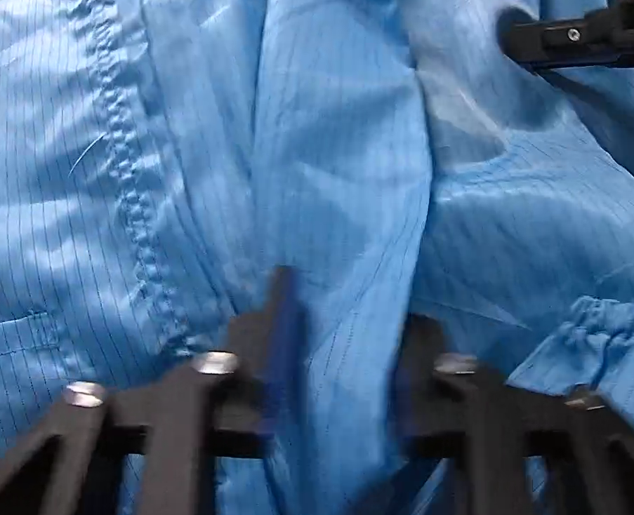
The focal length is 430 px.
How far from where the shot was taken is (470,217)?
14.1 cm

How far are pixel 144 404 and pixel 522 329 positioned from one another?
118 millimetres

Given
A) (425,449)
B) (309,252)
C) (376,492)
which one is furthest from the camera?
(309,252)

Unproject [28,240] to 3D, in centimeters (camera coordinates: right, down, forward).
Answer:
(-11.1, -0.2, 14.2)

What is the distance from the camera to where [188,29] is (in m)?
0.177

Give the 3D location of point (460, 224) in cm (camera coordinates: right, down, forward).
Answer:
(4.8, -1.0, 14.2)

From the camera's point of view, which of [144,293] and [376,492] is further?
[144,293]

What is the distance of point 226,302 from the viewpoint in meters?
0.148

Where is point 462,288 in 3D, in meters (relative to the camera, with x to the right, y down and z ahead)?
(0.049, 0.012, 0.142)

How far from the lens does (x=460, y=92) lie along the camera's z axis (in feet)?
0.563

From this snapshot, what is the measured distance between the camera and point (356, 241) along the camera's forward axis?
5.62 inches

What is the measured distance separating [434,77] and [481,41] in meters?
0.032

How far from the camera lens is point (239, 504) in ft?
0.393

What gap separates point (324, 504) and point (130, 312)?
90 millimetres

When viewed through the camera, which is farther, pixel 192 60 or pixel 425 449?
pixel 192 60

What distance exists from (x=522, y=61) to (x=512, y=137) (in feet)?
0.138

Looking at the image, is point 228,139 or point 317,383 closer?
point 317,383

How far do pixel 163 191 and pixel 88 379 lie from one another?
0.250 feet

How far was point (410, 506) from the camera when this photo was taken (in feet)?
0.372

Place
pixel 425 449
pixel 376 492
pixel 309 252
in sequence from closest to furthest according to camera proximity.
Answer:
pixel 425 449 → pixel 376 492 → pixel 309 252

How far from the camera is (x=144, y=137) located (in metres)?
0.162

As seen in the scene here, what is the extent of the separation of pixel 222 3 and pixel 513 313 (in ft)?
0.611

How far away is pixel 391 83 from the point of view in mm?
164
